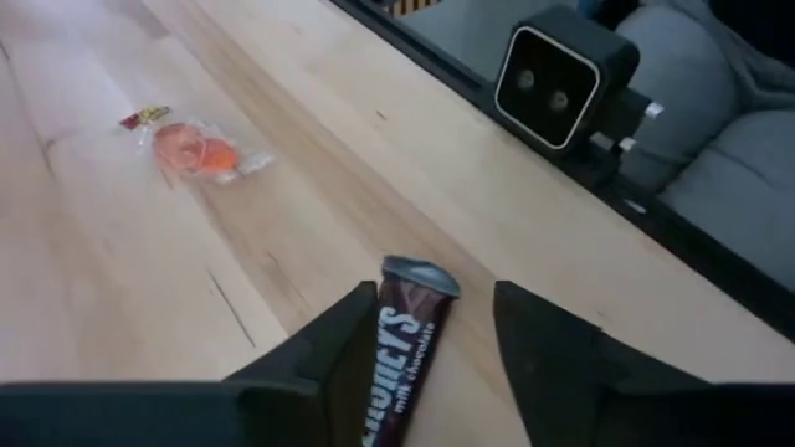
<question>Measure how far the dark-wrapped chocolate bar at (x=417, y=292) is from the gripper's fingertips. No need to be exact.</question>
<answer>0.04 m</answer>
